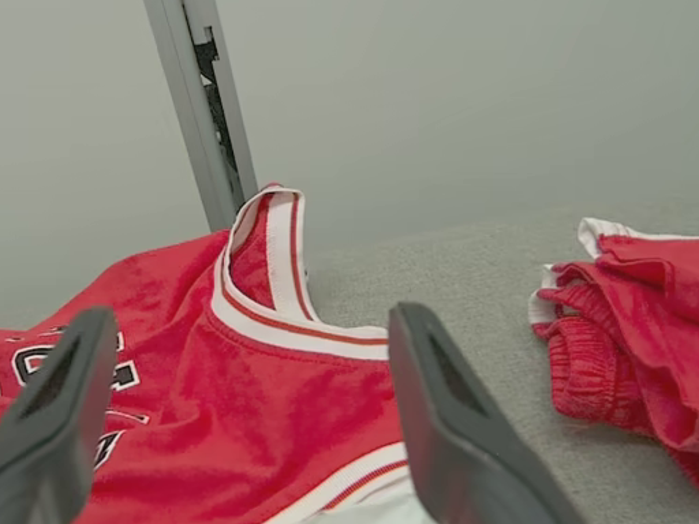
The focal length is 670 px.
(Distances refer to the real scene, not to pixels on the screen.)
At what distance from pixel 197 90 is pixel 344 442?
522 millimetres

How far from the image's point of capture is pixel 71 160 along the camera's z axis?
702 mm

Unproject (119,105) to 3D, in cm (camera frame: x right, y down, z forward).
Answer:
(-24.3, -16.7, 68.6)

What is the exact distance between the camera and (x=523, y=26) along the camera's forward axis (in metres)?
0.711

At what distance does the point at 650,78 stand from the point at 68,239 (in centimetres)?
65.0

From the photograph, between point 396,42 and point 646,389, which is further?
point 396,42

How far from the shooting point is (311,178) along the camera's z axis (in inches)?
29.68

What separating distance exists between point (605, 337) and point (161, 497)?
18.3 centimetres

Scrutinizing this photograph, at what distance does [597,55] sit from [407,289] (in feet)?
1.503

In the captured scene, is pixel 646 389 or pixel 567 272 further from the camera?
pixel 567 272

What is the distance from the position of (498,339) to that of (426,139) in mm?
447

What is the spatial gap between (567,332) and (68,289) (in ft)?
2.088

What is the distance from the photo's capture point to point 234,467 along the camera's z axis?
255 millimetres

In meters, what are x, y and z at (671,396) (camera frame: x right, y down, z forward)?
(0.103, 0.044, 0.236)

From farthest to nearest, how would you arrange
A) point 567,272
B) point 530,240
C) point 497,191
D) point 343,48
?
point 497,191 > point 343,48 > point 530,240 > point 567,272

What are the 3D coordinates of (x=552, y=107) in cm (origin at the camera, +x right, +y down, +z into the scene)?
(20.9, -16.4, 75.0)

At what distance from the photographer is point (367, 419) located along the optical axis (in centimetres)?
28.4

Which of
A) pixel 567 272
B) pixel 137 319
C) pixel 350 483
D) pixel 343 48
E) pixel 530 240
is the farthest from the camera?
pixel 343 48

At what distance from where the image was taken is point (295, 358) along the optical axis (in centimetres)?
28.7

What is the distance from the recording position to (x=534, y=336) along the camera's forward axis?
0.337 meters

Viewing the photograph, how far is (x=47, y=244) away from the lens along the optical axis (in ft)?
2.421

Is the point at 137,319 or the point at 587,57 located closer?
the point at 137,319

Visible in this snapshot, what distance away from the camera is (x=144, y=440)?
10.53 inches
